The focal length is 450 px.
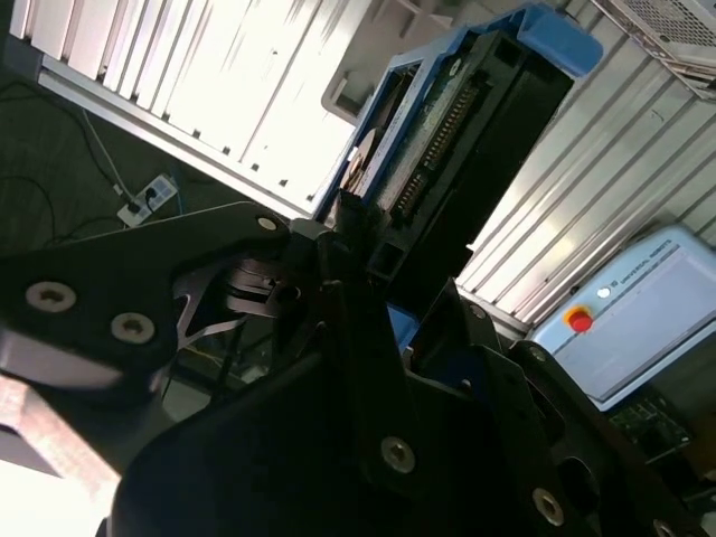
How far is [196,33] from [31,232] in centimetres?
146.3

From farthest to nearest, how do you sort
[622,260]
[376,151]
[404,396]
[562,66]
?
[622,260]
[376,151]
[562,66]
[404,396]

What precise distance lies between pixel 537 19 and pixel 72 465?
0.417 feet

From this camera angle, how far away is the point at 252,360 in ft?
5.88

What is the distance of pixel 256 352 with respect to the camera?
5.806ft

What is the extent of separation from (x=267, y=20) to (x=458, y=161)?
0.45 metres

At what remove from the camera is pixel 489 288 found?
26.01 inches

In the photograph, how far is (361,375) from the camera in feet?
0.26

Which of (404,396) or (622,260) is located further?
(622,260)

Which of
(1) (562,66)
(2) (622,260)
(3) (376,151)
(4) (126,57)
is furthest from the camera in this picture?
(2) (622,260)

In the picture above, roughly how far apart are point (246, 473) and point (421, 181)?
8.7cm

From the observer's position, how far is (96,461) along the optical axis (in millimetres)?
62

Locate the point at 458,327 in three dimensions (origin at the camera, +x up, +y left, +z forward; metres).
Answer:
(-0.017, -0.028, 0.123)

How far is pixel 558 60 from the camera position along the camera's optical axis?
0.10 m

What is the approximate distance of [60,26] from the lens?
481 mm

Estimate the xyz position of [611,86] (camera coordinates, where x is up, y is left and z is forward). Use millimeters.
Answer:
(207, -296, 509)

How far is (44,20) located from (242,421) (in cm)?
59.7

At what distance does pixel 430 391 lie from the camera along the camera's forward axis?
0.09 metres

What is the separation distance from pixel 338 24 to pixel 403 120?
0.39 m

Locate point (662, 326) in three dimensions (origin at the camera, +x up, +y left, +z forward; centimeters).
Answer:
(-9.1, -45.6, 65.2)

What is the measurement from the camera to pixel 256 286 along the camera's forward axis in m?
0.11

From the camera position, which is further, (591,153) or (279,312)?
(591,153)

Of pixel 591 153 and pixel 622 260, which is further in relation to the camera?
pixel 622 260
